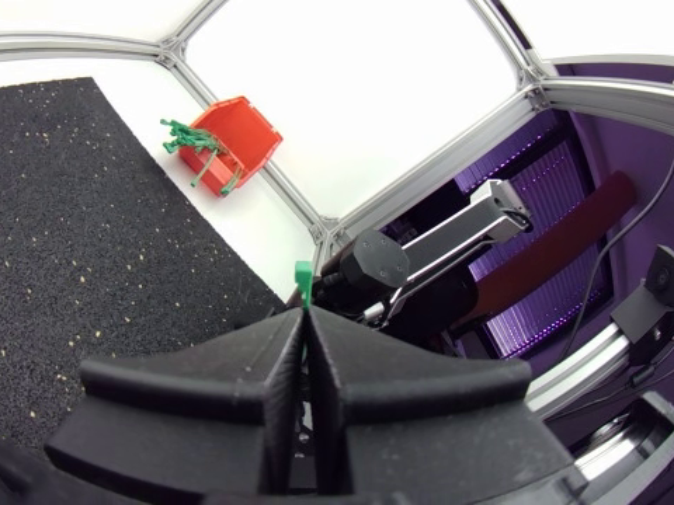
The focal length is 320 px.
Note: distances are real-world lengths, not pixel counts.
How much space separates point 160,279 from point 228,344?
1.103ft

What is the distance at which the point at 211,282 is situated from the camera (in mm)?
417

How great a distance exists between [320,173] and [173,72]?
1.646ft

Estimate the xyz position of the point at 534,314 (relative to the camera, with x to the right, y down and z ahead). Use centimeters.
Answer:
(229.2, 75.2, 313.6)

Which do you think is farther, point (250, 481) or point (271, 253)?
point (271, 253)

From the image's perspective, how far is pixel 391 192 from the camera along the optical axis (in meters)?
0.809

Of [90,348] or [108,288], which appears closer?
[90,348]

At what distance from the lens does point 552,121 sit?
216.0cm

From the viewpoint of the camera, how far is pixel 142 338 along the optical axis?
0.908 ft

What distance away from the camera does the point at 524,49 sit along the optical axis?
0.604m

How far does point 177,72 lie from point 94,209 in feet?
1.950

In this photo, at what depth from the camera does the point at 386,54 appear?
0.677m

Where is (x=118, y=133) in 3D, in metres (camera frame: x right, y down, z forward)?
(-0.337, -0.181, 0.384)

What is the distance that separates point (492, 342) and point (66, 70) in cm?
386.2

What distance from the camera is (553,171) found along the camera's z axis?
2347 mm

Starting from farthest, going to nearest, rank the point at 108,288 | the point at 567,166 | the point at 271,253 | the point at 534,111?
1. the point at 567,166
2. the point at 534,111
3. the point at 271,253
4. the point at 108,288

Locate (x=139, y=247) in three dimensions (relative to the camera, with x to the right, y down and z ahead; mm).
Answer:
(-239, -3, 334)

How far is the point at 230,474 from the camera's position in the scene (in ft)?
0.092

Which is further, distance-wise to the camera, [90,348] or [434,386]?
[90,348]

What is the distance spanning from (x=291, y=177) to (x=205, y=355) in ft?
2.706

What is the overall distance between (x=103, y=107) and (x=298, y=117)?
49.4 cm

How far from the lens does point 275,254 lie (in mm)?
642

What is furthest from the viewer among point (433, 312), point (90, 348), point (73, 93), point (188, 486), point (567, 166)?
point (567, 166)
